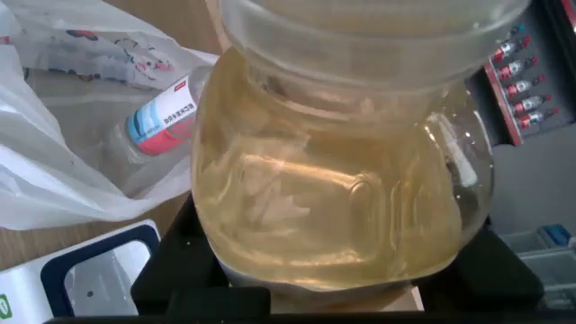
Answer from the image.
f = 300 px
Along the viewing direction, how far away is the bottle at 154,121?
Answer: 29.6 centimetres.
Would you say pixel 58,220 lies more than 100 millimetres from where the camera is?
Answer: Yes.
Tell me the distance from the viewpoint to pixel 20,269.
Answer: 20.7 centimetres.
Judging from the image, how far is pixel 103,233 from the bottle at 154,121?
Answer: 12.6 centimetres.
